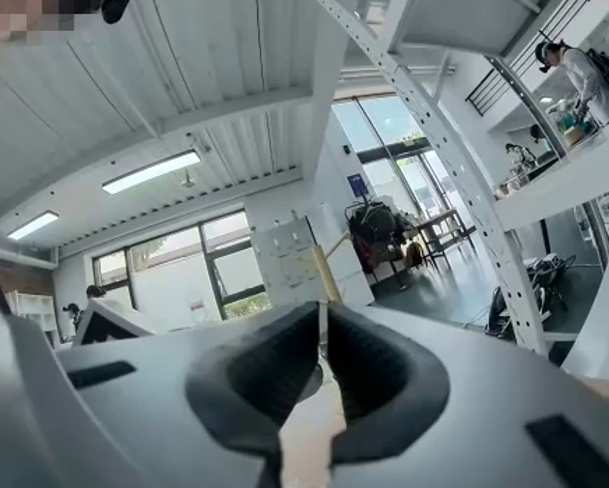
Need to know the nearer one: the spot at pixel x=225, y=189 or the spot at pixel x=207, y=148.
the spot at pixel x=207, y=148
What's the straight distance from the spot at pixel x=225, y=278 over to the spot at pixel x=489, y=281 (metres)? Round it.
approx. 3.8 m
What depth does the camera see the spot at pixel x=225, y=278 at (metres)? Round it.
approx. 3.8 m
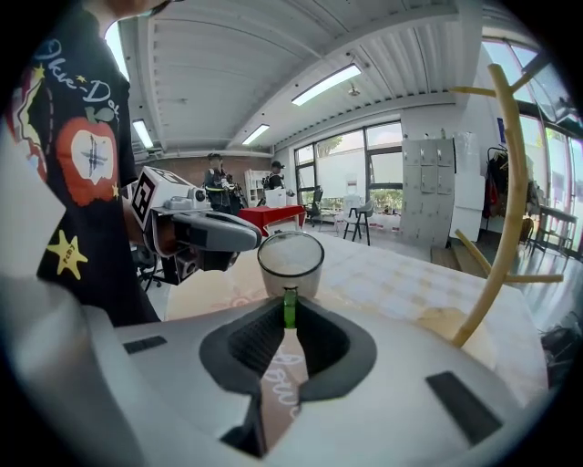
Need to know the nearer one: the spot at pixel x=339, y=121 or the spot at pixel x=291, y=213.
the spot at pixel x=291, y=213
What's the straight distance from the spot at pixel x=275, y=140 over to the spot at pixel x=339, y=121 (metres)? Round it.
approx. 2.3 m
What depth does the camera see the spot at pixel x=253, y=294 at (metres)? Round it.
approx. 0.3 m
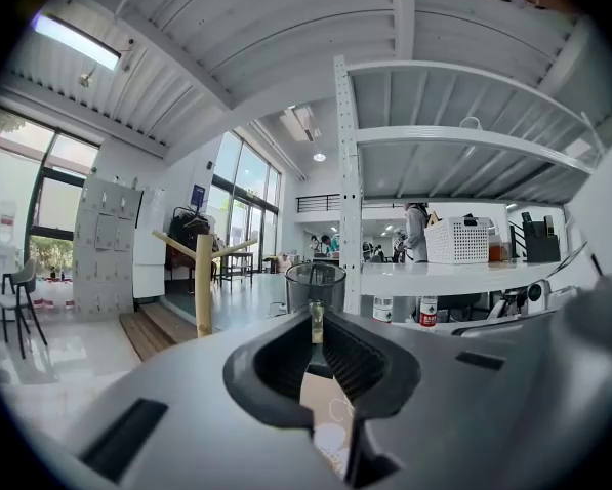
Need to know the nearer one: the spot at pixel x=297, y=157 or the spot at pixel x=271, y=273.
the spot at pixel x=271, y=273
What's the straight distance from the spot at pixel x=219, y=125 over to the spot at pixel x=297, y=157 (metres)? Round it.
approx. 5.5 m
What depth does the camera see the spot at pixel x=219, y=125 at (metres)? Round it.
approx. 1.6 m
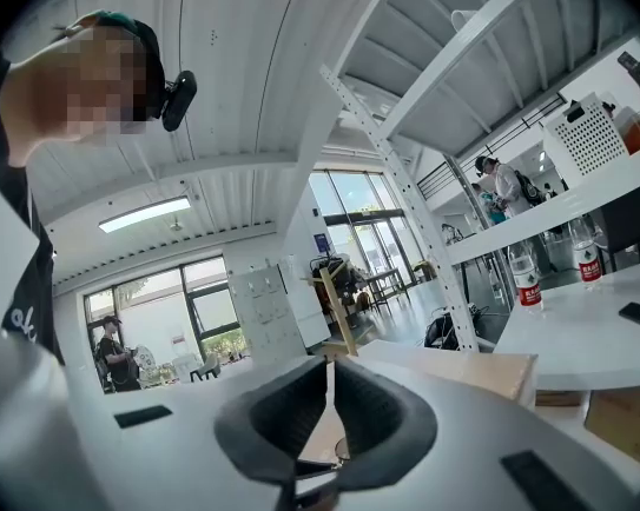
Need to know the nearer one: the spot at pixel x=335, y=249 or the spot at pixel x=342, y=193.
the spot at pixel x=335, y=249
What's the straight distance from the spot at pixel x=264, y=270 over to the spot at pixel x=335, y=249 (metres)? Round it.
approx. 2.1 m
What depth does the camera see the spot at pixel x=239, y=197 at (metres)? Round it.
approx. 2.7 m
